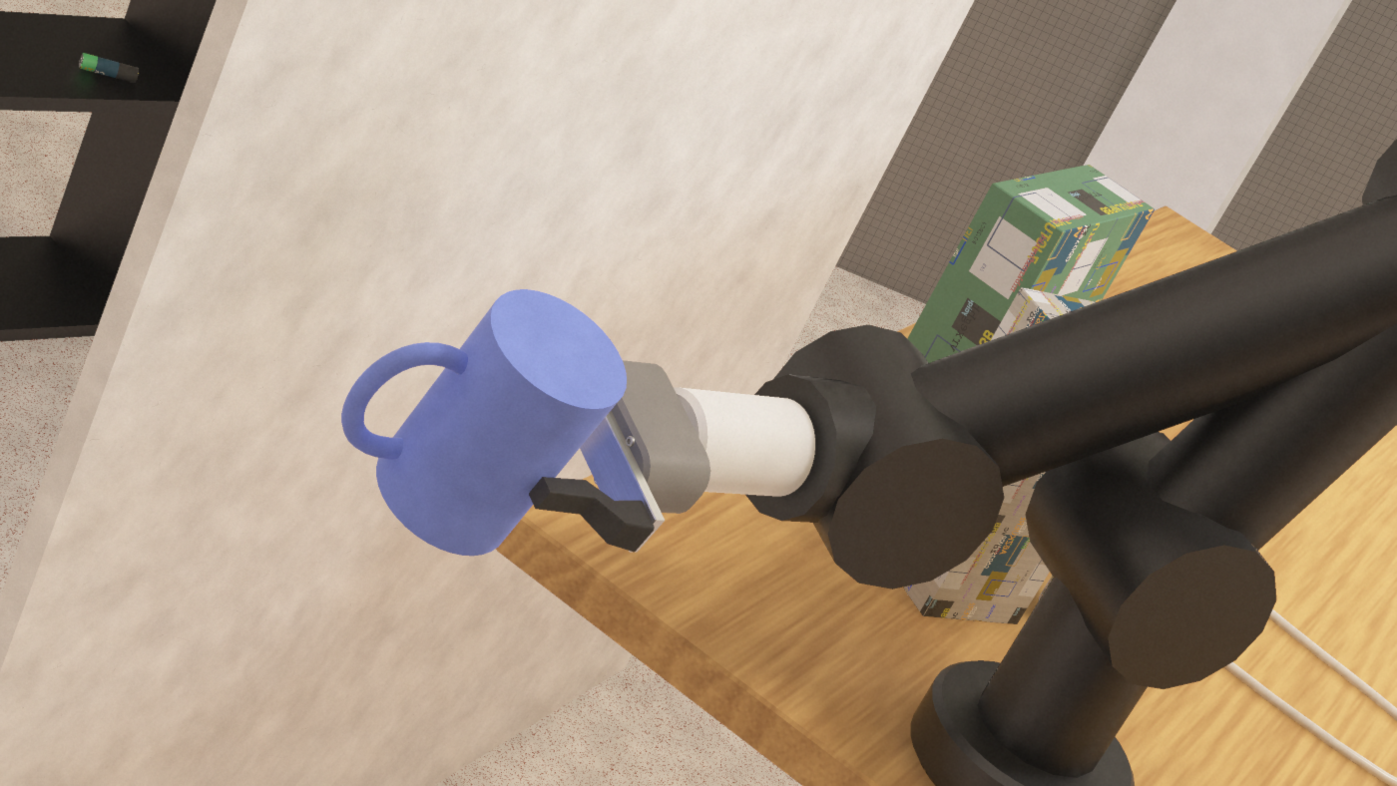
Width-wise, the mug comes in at 121 millimetres.
